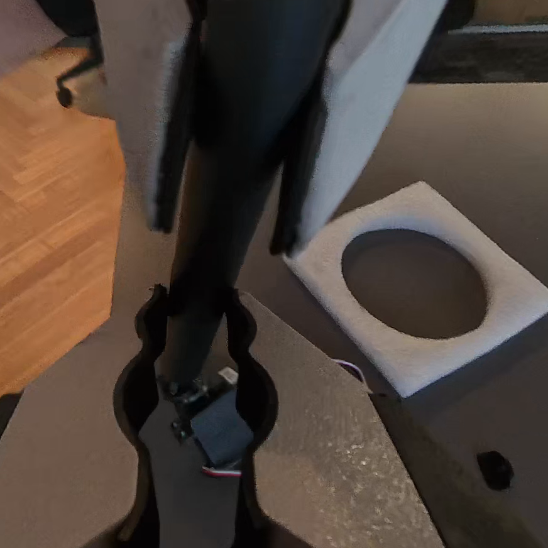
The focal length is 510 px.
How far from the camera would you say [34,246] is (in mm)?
1633

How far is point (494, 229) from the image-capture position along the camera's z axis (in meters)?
0.371

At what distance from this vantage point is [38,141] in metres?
1.966

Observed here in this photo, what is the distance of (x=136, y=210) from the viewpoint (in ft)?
1.148

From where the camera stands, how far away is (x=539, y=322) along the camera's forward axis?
326mm

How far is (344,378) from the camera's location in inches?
3.94

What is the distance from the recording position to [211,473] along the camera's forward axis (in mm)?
239
